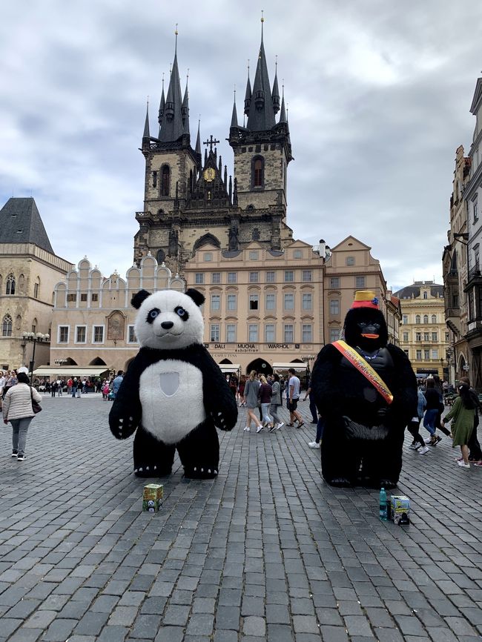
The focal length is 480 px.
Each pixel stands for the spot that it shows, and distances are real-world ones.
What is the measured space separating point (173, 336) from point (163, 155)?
178 feet

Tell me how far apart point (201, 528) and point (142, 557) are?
2.61 ft

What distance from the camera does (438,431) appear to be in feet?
43.1

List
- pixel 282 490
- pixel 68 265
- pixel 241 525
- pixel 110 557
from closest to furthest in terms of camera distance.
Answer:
pixel 110 557 < pixel 241 525 < pixel 282 490 < pixel 68 265

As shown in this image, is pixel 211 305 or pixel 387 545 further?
pixel 211 305

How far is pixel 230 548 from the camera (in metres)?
3.97

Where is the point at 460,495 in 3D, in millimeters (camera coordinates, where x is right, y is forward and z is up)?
(2655, 5867, -2116)

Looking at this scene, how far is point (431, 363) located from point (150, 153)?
4229cm

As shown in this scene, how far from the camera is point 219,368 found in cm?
653

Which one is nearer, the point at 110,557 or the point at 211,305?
the point at 110,557

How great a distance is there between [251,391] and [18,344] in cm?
3694

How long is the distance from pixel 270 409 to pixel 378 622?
1075 centimetres

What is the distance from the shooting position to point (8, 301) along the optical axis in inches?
1759

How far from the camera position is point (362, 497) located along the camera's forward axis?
5531mm

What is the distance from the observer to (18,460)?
7590 millimetres

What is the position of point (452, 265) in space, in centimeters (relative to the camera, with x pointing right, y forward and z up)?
(1417, 3241, 375)

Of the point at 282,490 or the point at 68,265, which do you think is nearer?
the point at 282,490

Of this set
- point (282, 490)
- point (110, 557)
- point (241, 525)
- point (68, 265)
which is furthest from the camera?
point (68, 265)

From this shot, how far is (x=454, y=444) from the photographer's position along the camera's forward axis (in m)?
7.88

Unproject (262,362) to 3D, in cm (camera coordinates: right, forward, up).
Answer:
(173, 3969, -343)

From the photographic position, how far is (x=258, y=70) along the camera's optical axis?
5956 cm

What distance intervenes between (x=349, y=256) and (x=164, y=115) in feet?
109

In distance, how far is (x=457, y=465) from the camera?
7.93 m
